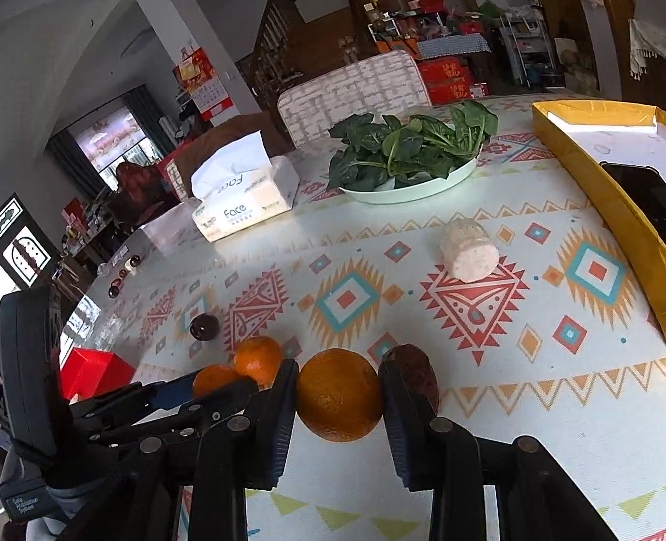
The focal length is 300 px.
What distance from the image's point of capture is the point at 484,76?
246.8cm

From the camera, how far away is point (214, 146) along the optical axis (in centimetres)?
86.0

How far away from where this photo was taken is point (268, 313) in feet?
0.816

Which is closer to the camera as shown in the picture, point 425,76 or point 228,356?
point 228,356

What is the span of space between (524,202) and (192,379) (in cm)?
29.8

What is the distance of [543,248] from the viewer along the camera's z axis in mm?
173

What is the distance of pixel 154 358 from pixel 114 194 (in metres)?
3.886

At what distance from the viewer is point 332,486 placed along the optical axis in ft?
0.409

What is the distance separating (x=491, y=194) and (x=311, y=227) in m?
0.190

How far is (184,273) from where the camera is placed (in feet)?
1.298

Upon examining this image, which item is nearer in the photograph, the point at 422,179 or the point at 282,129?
the point at 422,179

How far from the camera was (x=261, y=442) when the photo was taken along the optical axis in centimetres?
7.0

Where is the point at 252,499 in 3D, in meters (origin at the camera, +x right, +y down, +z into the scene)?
(-0.048, 0.134, 0.132)

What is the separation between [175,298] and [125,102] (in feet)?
23.396

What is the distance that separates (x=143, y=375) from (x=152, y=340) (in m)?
0.052

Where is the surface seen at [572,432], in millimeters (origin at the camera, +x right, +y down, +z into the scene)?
(114, 75, 90)

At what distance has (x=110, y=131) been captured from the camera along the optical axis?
4.353 m

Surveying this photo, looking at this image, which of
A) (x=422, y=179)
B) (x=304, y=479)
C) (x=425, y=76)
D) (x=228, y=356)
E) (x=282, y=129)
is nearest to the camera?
(x=304, y=479)

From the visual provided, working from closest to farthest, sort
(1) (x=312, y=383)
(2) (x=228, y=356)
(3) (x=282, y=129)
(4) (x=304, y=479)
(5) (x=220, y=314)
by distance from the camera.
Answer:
1. (1) (x=312, y=383)
2. (4) (x=304, y=479)
3. (2) (x=228, y=356)
4. (5) (x=220, y=314)
5. (3) (x=282, y=129)

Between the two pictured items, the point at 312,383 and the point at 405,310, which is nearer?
the point at 312,383

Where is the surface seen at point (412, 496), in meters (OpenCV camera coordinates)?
(0.038, 0.106, 0.106)

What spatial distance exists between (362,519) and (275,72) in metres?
4.158

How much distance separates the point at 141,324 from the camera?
354mm
